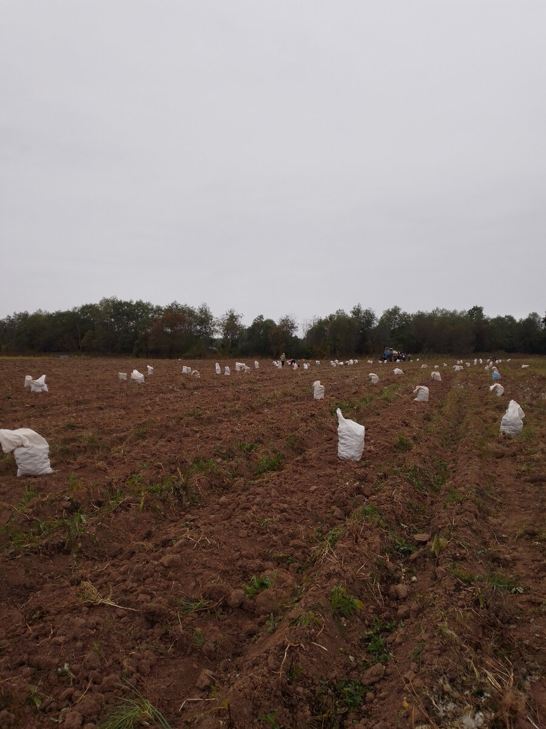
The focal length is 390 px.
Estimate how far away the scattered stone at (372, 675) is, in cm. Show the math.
Endpoints: (362, 683), (384, 667)
True size: about 18.3 cm
Size in the image = sqrt((384 - 362)^2 + (683 - 667)^2) = 27 px
Distance from the camera = focal length * true size / size in the image = 390 * 18.3 / 27 = 264.3 cm
